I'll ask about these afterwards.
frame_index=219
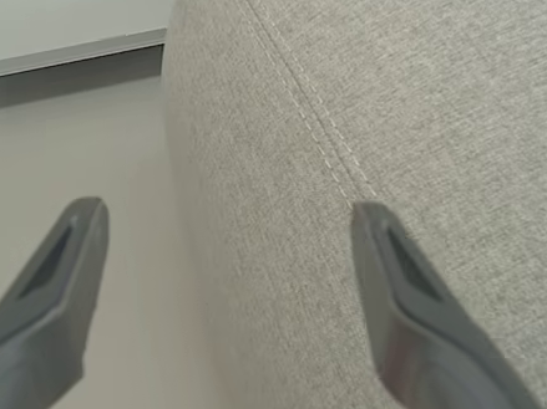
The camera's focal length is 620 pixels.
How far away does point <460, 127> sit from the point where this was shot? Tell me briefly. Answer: About 19.9 cm.
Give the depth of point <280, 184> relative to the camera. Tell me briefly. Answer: Close to 23.0 cm.
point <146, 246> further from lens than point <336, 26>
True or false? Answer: true
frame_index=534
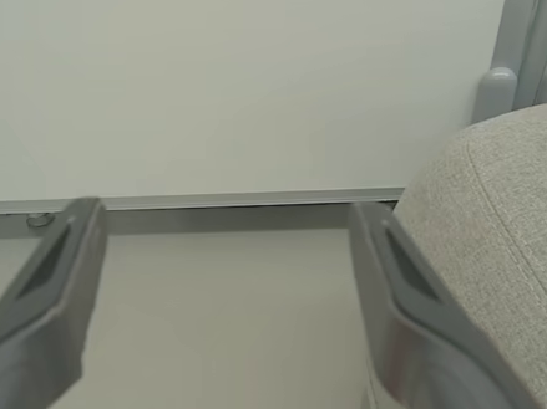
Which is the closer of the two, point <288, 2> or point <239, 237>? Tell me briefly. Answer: I'd say point <288, 2>.
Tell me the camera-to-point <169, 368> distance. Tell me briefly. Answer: I'd estimate 65.4 cm.
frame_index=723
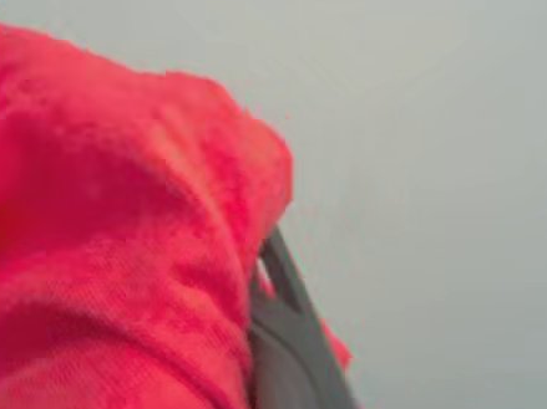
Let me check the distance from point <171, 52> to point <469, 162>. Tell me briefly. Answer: I'd say 29.4 cm.
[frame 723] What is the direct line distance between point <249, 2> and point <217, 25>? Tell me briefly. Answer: Estimated: 3.9 cm.
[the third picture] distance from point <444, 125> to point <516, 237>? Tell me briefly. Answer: Around 12.0 cm, point to point.
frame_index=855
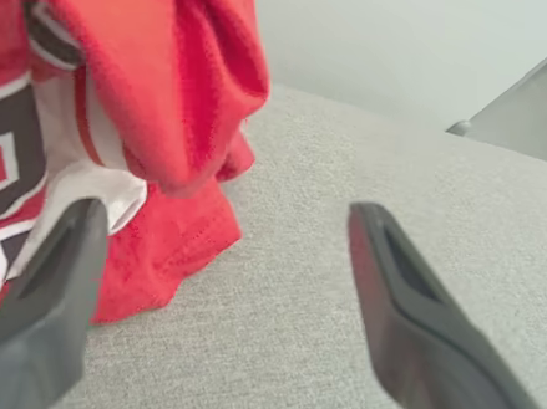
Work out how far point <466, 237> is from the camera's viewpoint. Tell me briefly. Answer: Roughly 49.9 cm.
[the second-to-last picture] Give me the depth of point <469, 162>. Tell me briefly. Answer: Maybe 54.9 cm.
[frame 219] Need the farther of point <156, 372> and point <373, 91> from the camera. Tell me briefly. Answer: Point <156, 372>.
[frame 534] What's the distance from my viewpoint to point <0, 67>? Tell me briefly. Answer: Depth: 63.4 cm.
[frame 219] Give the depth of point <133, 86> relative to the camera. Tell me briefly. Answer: I'd estimate 72.2 cm.
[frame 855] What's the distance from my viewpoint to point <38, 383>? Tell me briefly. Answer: Maybe 7.8 cm.
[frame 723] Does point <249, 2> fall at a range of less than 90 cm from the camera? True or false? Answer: true
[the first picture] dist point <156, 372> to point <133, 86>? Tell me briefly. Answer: Roughly 36.6 cm in a straight line.
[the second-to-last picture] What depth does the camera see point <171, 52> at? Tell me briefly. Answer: That's 58.7 cm.
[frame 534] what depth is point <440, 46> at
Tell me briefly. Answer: Looks like 66.1 cm.
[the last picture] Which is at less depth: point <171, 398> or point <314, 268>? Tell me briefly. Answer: Point <171, 398>.
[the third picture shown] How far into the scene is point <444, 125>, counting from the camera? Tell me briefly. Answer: Roughly 54.3 cm from the viewpoint.
